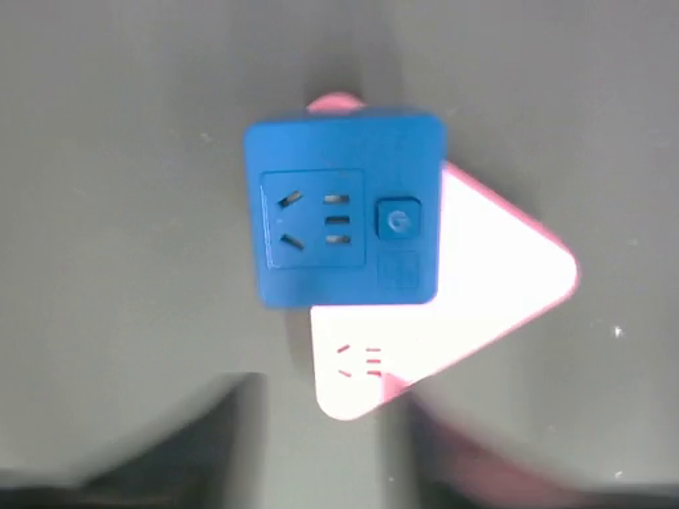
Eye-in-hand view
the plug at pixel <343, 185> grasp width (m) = 0.06
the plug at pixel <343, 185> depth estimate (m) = 0.15
